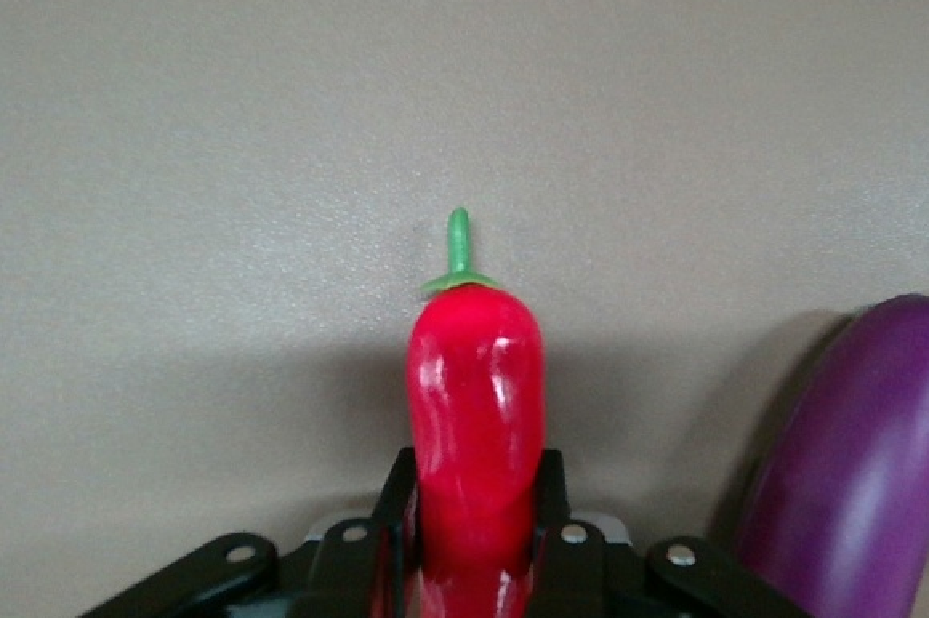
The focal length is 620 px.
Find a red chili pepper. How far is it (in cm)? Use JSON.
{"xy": [474, 365], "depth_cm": 13.4}
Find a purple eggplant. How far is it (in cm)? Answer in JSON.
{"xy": [849, 493], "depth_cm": 13.6}
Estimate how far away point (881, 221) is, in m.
0.184
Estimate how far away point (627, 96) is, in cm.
17.7
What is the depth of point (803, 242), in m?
0.180
